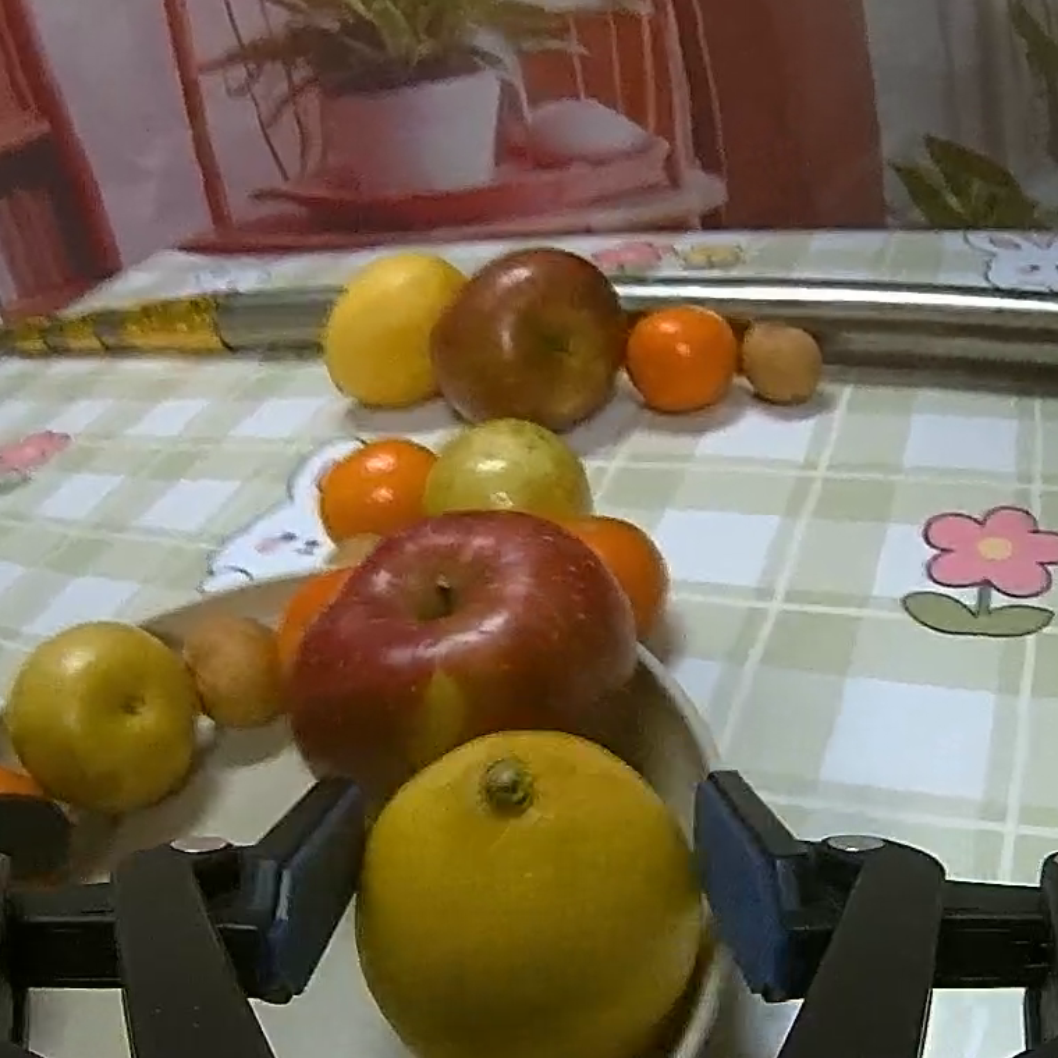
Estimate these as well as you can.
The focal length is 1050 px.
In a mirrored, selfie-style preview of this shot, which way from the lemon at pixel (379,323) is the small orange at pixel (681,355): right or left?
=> Left.
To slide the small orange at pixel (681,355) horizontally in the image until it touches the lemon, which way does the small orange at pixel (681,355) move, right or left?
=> Left.
